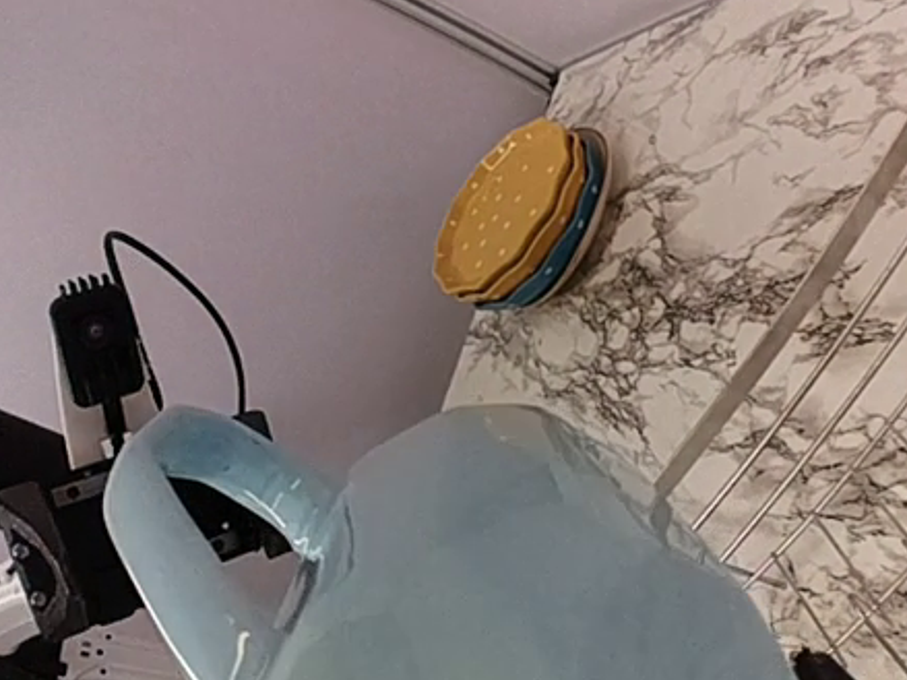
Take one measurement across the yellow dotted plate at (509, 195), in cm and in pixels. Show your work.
Physical size ~ 19.2 cm
Edge pixels: (444, 290), (560, 127)
Apparent size = sqrt((560 - 444)**2 + (290 - 127)**2) = 200 px
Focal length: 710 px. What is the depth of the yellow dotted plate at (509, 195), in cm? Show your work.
Depth = focal length * physical size / apparent size = 710 * 19.2 / 200 = 68.2 cm
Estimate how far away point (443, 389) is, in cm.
89.4
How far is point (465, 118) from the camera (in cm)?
89.2
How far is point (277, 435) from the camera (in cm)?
80.0
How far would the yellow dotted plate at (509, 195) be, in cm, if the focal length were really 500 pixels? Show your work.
Depth = focal length * physical size / apparent size = 500 * 19.2 / 200 = 48.0 cm
